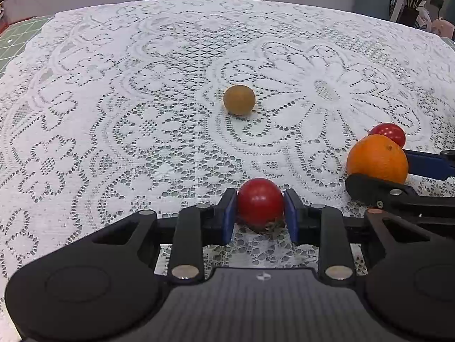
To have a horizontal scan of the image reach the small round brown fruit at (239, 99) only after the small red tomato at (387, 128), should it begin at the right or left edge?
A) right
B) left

A) right

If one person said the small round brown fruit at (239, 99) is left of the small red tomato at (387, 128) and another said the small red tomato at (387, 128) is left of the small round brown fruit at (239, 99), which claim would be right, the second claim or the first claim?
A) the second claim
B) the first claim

B) the first claim

